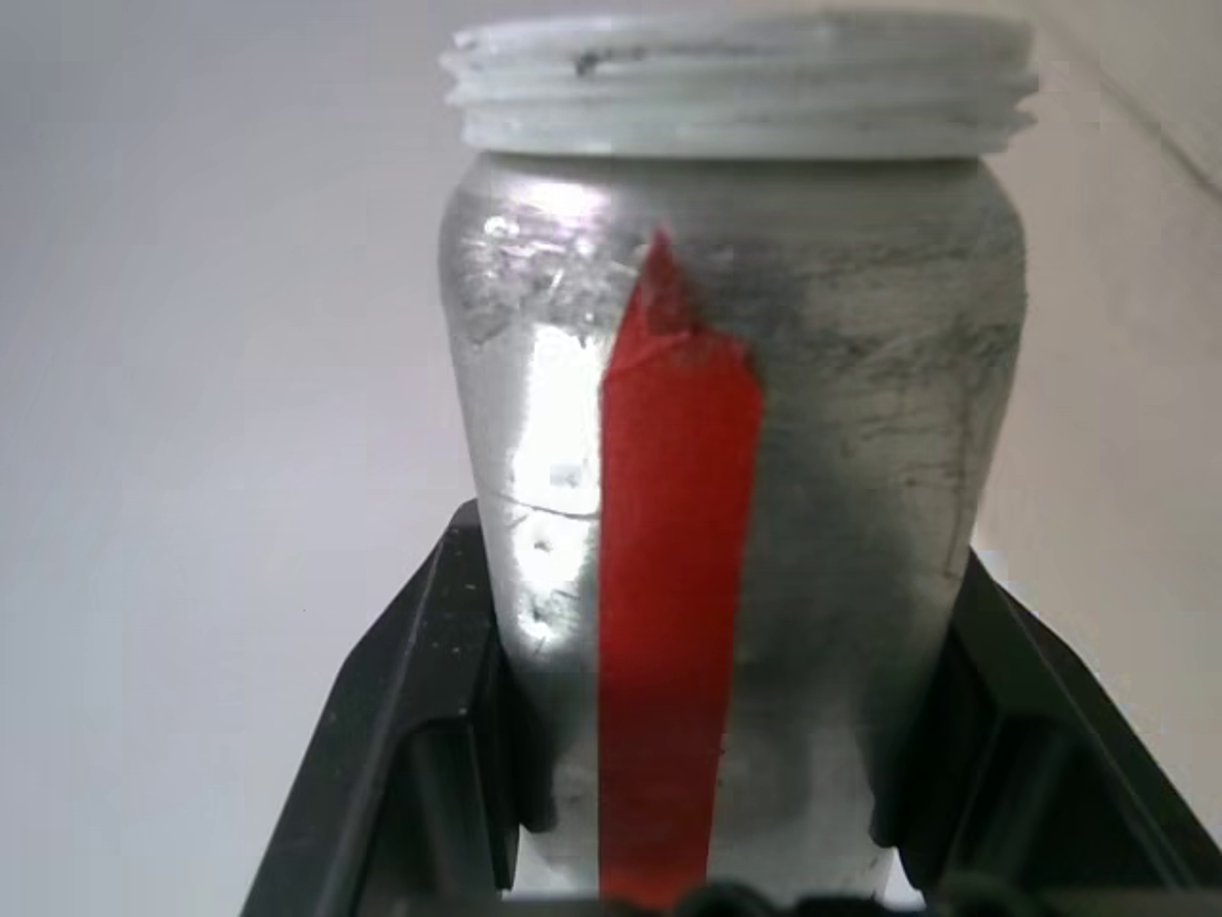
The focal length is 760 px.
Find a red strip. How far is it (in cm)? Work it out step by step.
Pixel: (680, 392)
Edges: (600, 569), (739, 571)
Span in the image = √((739 − 600)² + (571 − 569)²) = 139 px
Actual span ≈ 1.0 cm
Depth = focal length × actual span ÷ span in the image = 760 × 1.0 ÷ 139 = 5.5 cm
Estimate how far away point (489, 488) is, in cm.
6.0
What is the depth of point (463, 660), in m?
0.061
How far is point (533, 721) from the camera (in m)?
0.066
